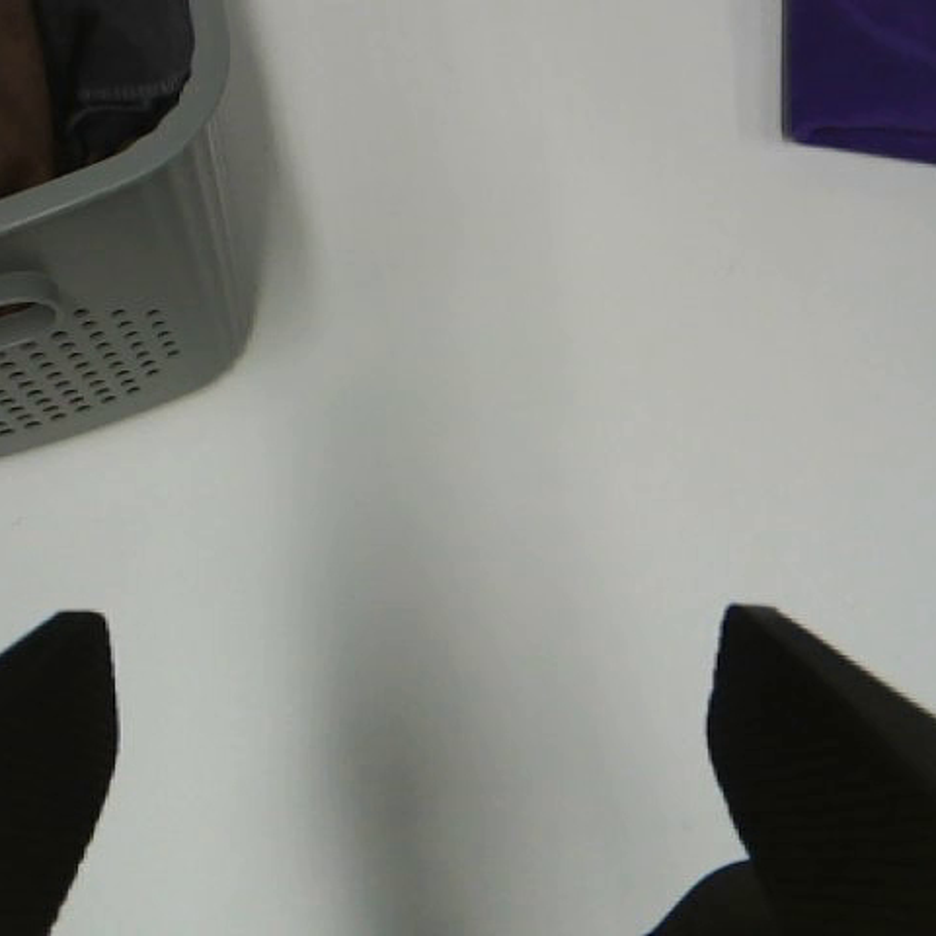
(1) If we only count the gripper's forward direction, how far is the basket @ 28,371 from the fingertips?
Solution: 237 mm
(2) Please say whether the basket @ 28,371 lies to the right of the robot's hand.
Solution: No
